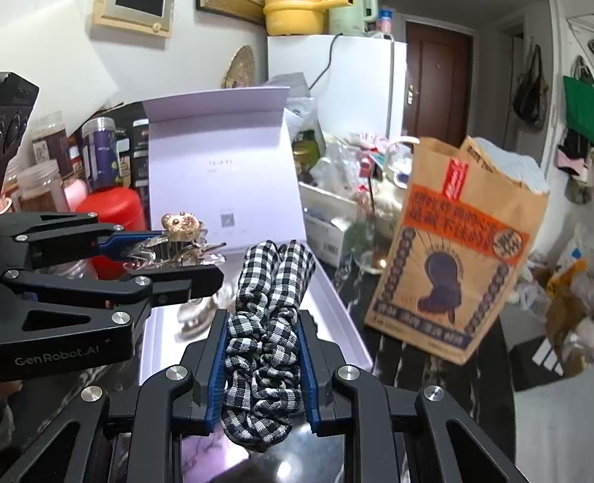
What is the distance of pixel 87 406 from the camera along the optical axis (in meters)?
0.051

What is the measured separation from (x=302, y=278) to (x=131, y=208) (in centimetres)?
29.8

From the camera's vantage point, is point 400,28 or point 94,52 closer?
point 94,52

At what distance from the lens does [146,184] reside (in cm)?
40.8

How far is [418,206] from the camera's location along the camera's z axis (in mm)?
266

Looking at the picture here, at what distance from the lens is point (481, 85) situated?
8.235ft

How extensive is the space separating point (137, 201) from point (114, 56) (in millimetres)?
379

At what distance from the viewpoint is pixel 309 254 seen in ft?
0.450

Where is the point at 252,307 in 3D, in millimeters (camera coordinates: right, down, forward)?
(-17, 26, 108)

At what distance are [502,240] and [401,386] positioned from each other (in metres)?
0.193

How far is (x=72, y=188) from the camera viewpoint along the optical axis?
0.321m

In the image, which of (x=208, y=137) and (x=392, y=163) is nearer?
(x=208, y=137)

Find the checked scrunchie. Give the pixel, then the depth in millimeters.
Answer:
(264, 334), 98 millimeters

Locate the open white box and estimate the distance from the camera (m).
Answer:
[329, 320], 0.346 m

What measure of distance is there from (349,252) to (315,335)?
0.392 m

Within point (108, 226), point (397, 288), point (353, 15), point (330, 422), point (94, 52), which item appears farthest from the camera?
point (353, 15)

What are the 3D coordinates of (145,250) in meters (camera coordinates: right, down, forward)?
(-0.085, 0.005, 0.145)

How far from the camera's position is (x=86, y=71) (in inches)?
13.69

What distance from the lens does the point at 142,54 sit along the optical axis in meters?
0.481
